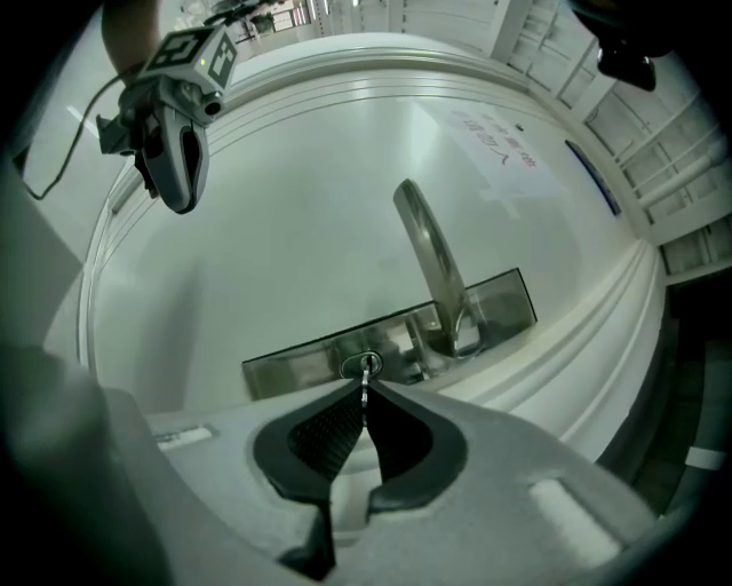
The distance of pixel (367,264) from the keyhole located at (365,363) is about 96 millimeters.
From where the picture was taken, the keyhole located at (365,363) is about 150 millimeters away.
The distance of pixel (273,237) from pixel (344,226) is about 87 millimeters.
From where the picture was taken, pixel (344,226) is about 187 millimeters away.
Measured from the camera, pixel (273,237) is 188 millimeters away.
